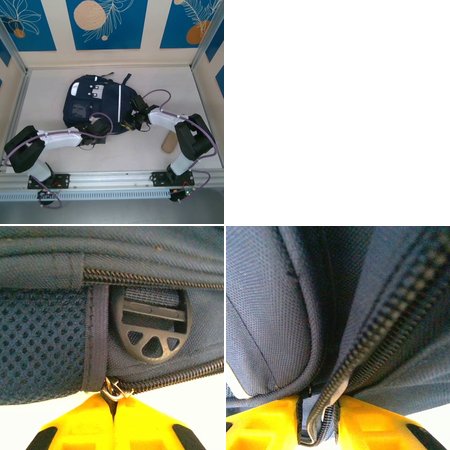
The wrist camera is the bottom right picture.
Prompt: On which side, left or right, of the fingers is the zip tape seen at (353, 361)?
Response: Hmm, right.

